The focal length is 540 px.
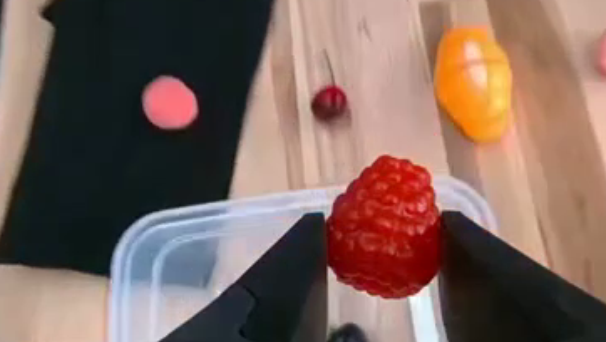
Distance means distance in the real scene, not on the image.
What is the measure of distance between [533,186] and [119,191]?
0.834 feet

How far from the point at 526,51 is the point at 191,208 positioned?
0.229 m

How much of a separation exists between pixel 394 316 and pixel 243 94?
0.559 ft

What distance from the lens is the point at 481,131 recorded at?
0.314 meters

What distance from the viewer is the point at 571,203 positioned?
305 millimetres

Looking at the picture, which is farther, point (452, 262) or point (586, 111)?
point (586, 111)

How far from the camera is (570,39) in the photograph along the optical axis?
1.089ft

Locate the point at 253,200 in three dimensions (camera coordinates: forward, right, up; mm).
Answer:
(253, -22, -13)

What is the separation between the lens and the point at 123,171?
14.02 inches

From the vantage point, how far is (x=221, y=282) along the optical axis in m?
0.331

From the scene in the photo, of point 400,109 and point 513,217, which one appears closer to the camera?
point 513,217

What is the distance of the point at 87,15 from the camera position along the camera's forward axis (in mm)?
377

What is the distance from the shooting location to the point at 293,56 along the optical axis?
1.215 ft

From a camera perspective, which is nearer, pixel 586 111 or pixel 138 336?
pixel 138 336

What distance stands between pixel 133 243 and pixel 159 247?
17 millimetres

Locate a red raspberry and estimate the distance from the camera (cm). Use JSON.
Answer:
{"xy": [380, 227], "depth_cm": 10.0}

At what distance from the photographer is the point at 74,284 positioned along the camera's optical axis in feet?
1.165

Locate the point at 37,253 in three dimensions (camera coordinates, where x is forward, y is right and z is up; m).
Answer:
(0.344, -0.162, -0.050)
